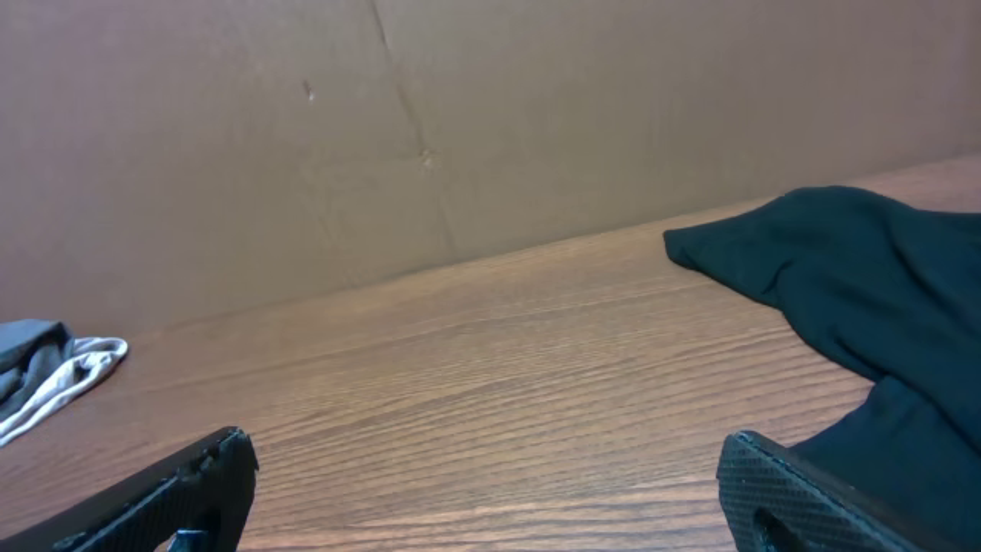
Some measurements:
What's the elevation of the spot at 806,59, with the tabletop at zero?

0.143 m

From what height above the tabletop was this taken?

0.256 m

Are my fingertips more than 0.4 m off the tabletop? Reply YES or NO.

NO

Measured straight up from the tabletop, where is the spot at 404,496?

0.000 m

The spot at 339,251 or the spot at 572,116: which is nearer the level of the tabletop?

The spot at 339,251

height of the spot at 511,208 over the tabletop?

0.053 m

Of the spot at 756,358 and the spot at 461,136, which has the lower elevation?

The spot at 756,358

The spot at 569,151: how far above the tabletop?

0.107 m

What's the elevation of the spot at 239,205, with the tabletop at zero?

0.145 m

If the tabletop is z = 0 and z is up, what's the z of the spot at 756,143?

0.062 m

